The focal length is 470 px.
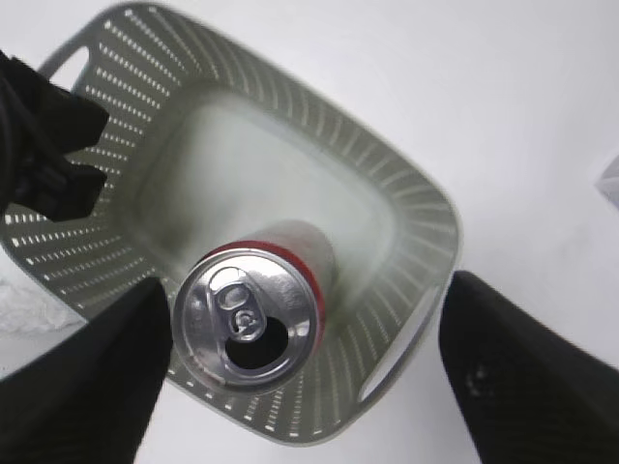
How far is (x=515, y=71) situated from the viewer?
356 mm

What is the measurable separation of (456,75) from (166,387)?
0.330 meters

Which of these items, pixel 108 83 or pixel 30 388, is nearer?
pixel 30 388

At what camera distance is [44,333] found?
383 mm

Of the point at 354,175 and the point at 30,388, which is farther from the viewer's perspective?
the point at 354,175

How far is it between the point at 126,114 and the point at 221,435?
0.829 ft

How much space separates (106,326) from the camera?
92 millimetres

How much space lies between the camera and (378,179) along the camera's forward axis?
0.348 meters

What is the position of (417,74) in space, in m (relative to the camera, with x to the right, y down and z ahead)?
(0.080, -0.106, 0.361)

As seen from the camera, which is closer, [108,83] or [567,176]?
[108,83]

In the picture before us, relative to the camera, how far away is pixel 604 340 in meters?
0.357

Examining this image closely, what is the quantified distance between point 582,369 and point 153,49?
0.286 metres

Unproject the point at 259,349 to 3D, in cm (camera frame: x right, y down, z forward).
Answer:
(-1.8, 4.8, 16.7)

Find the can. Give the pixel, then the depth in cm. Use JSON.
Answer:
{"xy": [252, 320], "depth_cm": 16.5}

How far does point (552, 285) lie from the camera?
1.176ft

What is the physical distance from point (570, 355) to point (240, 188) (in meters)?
0.303

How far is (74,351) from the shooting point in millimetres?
83

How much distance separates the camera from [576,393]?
7.1 cm
